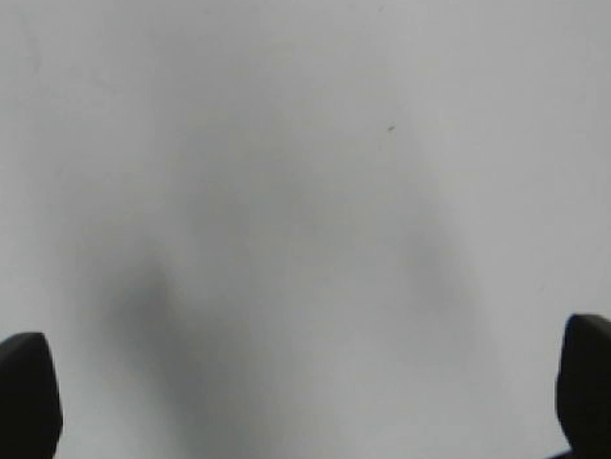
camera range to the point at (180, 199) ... 10.8 in.
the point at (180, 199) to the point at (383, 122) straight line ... 3.8 in.
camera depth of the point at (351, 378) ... 11.1 in.
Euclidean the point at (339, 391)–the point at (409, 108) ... 5.1 in.
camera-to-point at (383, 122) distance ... 11.4 in.
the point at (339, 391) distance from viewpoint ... 11.0 in.
